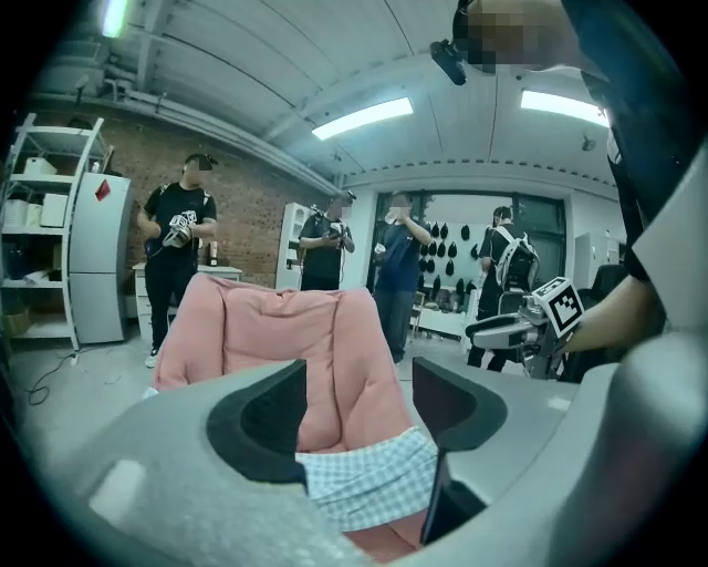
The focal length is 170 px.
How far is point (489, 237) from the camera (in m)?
1.278
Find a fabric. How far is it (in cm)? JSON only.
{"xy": [323, 263], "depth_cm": 149.8}
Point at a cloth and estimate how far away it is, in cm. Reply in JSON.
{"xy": [394, 306], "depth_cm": 144.3}
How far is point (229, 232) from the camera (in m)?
2.037
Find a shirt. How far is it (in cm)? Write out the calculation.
Position in the image: (399, 270)
Opposite edges: (396, 290), (404, 226)
Size in pixels = sqrt((404 - 396)**2 + (290 - 226)**2) = 64 px
Physical size ~ 56.4 cm
Distance from the camera = focal length * physical size / size in pixels = 170 * 56.4 / 64 = 149.8 cm
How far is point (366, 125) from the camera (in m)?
1.829
